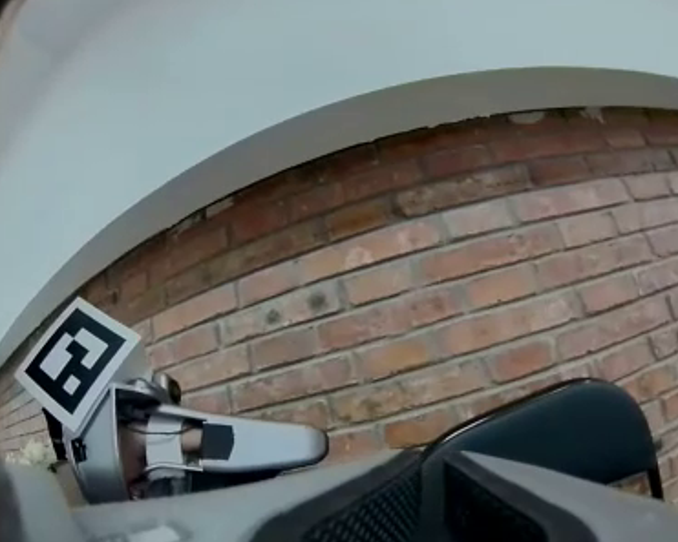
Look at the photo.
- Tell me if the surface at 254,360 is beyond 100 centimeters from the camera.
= no
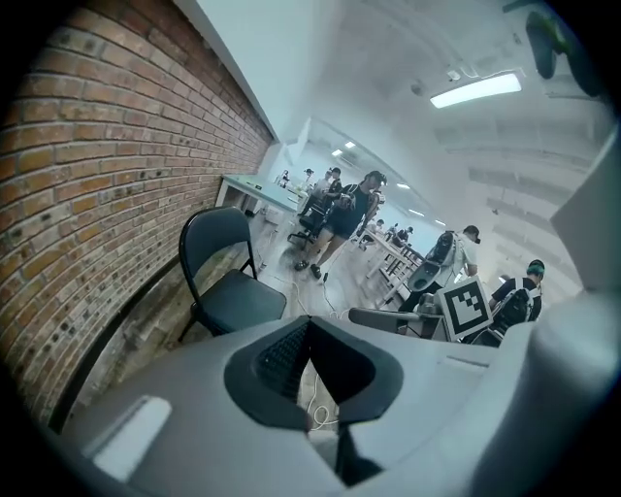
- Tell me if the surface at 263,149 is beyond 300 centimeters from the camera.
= no
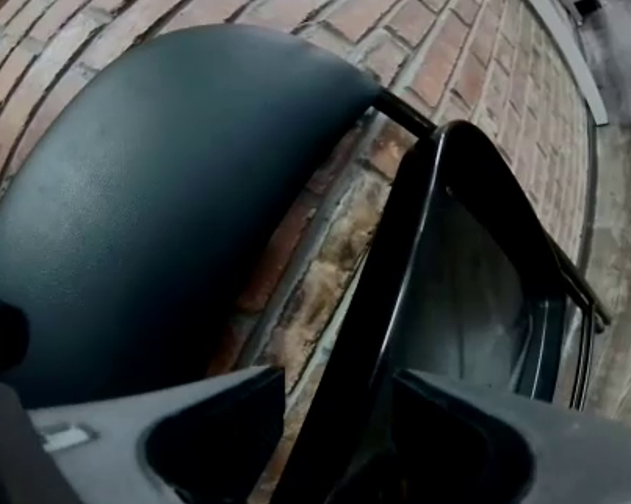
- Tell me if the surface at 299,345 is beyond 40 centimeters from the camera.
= no
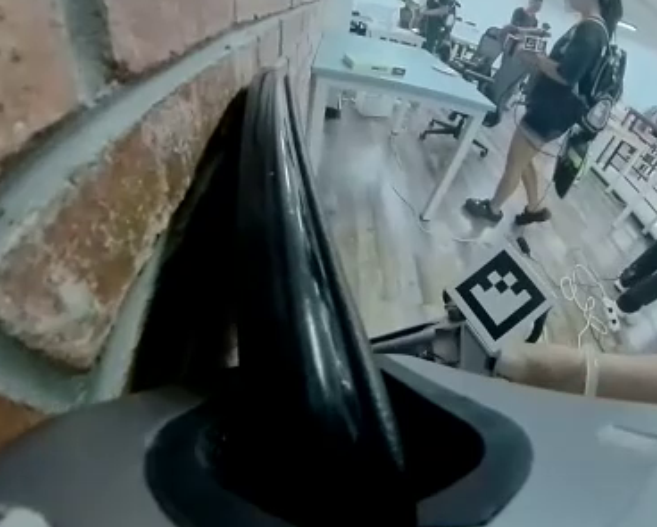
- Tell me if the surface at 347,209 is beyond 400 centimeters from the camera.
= no
